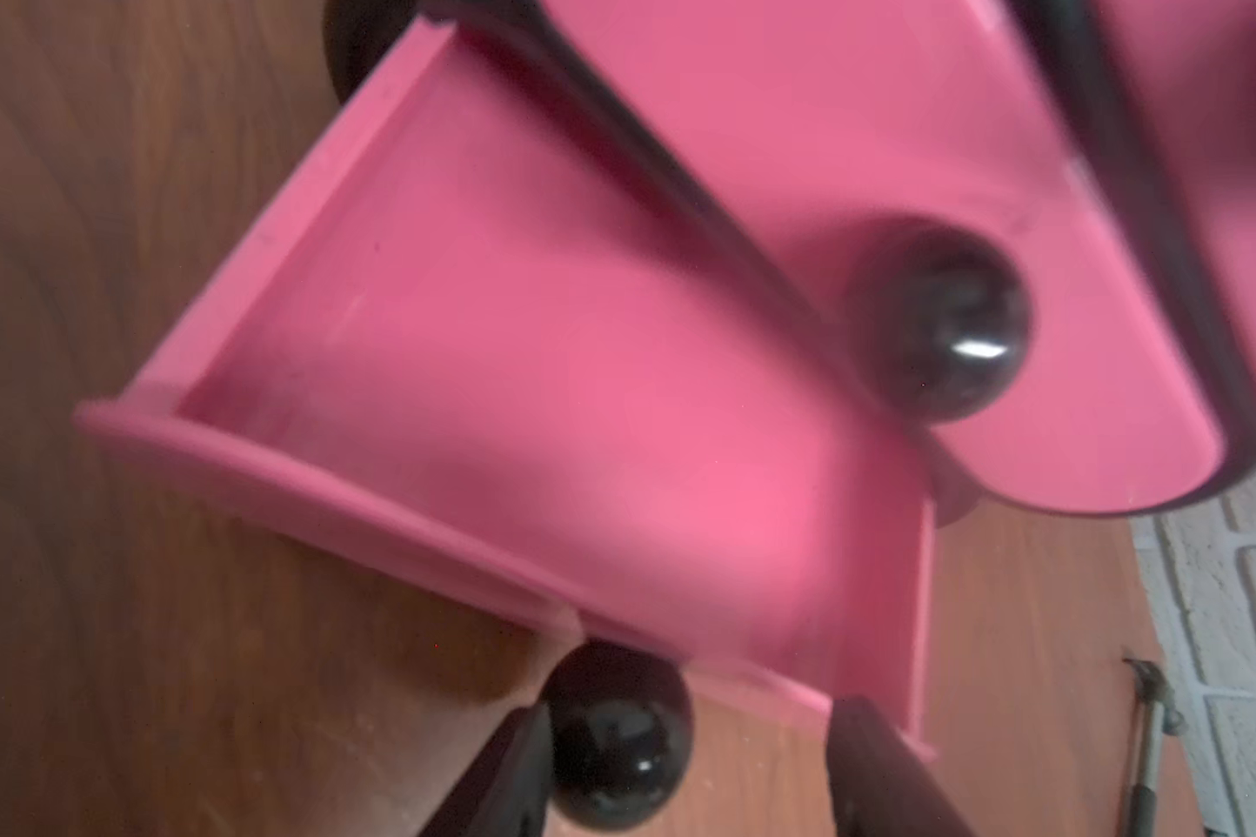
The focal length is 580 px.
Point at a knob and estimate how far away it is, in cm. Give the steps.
Location: (619, 739)
Edge pixels: (553, 742), (694, 727)
Size in pixels = sqrt((694 - 553)**2 + (742 - 727)**2) = 142 px
Physical size ~ 2.3 cm
Depth = focal length * physical size / size in pixels = 580 * 2.3 / 142 = 9.4 cm
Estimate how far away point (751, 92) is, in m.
0.08
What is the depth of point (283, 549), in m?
0.10
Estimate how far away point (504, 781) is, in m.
0.07
